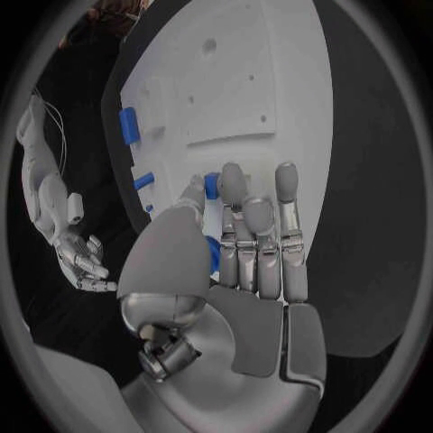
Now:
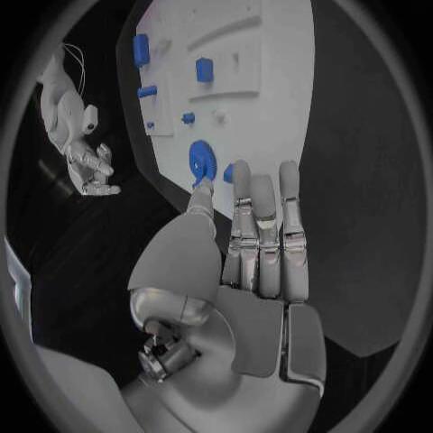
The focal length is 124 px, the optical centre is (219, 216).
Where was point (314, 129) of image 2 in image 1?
[324, 237]
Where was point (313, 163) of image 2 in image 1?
[321, 262]
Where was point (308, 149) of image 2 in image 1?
[317, 252]
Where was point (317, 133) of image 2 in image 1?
[327, 241]
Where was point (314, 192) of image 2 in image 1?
[321, 281]
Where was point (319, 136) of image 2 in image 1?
[329, 243]
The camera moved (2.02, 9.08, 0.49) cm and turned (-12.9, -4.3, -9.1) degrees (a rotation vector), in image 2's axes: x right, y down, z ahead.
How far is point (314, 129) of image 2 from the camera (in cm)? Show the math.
Same point in image 1: (324, 237)
Lens distortion: too large to triangulate
Estimated depth ≈ 9.9 cm
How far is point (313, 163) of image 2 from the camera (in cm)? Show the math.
Same point in image 1: (321, 262)
Lens distortion: too large to triangulate
Estimated depth ≈ 11.7 cm
